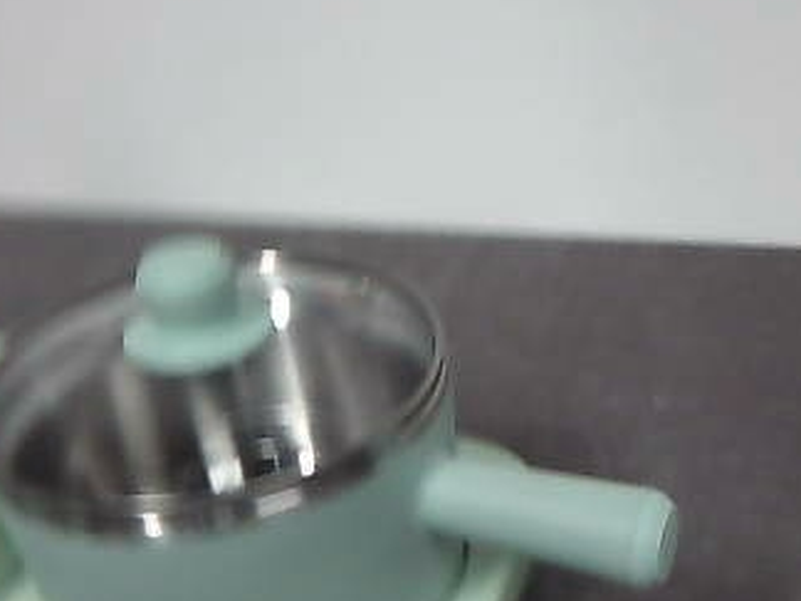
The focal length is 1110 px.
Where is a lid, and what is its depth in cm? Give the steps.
Position in the image: (208, 396)
Endpoints: (33, 513), (382, 274)
Apparent span = √((382 - 33)² + (513 - 274)²) = 423 px
Actual span ≈ 14.6 cm
Distance = focal length × actual span / apparent span = 1110 × 14.6 / 423 = 38.3 cm
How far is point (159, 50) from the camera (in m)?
0.792
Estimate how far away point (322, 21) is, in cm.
75.0
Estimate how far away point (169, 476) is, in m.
0.417
